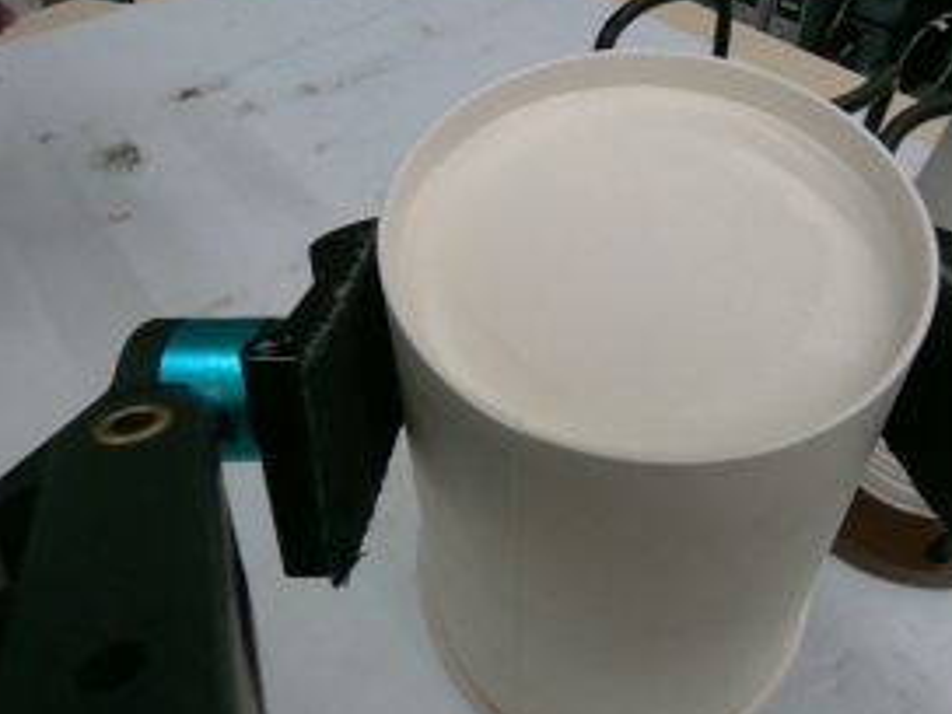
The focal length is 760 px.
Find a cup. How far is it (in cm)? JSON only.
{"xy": [652, 400], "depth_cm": 7.7}
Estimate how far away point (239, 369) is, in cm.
8.2
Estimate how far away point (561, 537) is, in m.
0.080
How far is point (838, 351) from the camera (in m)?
0.080
